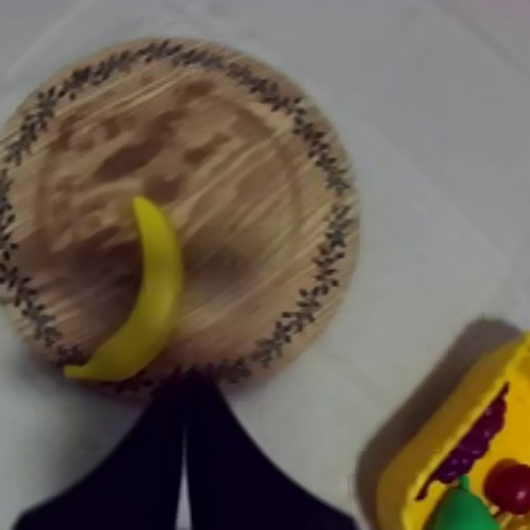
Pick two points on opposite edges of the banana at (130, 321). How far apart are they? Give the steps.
Physical size ≈ 12.2 cm
Opposite edges: (106, 381), (170, 223)
Size in the image = √((170 − 106)² + (381 − 223)²) = 170 px
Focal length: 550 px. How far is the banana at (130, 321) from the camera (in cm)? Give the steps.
Depth = focal length × physical size / size in the image = 550 × 12.2 / 170 = 39.5 cm
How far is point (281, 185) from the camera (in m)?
0.44
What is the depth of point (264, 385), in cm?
41.3
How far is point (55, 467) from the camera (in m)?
0.39
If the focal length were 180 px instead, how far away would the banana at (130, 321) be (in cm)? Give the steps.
Depth = focal length × physical size / size in the image = 180 × 12.2 / 170 = 12.9 cm
